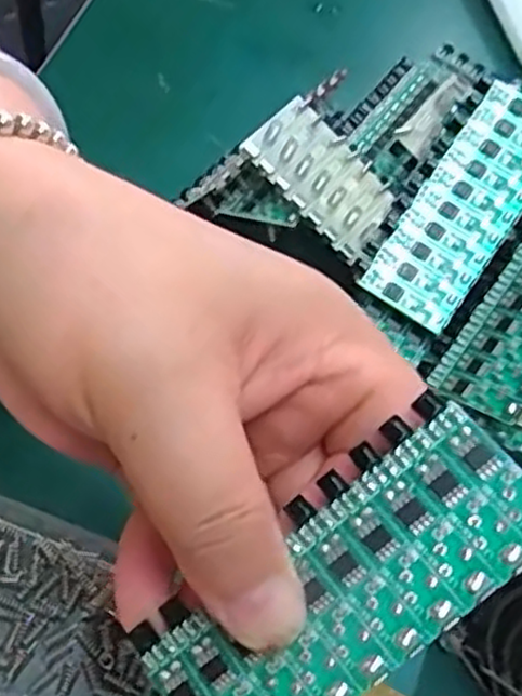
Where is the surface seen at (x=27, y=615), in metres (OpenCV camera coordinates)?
(-0.069, 0.079, 0.216)

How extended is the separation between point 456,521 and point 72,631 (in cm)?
12.9

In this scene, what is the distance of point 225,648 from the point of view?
0.14 metres

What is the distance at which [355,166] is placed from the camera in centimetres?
28.6

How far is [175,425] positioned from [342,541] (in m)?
0.04

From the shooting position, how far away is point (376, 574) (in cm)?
14.0

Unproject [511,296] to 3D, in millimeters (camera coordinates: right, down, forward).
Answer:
(76, -14, 247)

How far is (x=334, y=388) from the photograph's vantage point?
0.15 metres

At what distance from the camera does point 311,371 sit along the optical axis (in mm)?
151

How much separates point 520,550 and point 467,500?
0.040ft

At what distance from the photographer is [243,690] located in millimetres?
138

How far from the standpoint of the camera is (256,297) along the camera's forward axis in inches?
5.78

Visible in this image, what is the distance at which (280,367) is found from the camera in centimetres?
15.0

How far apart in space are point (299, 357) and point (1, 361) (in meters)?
0.06

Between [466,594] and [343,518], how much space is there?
0.085ft

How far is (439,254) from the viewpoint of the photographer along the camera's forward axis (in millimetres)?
258

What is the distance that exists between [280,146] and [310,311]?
0.14 m

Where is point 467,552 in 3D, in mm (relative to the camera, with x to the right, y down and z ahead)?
(37, 37, 137)
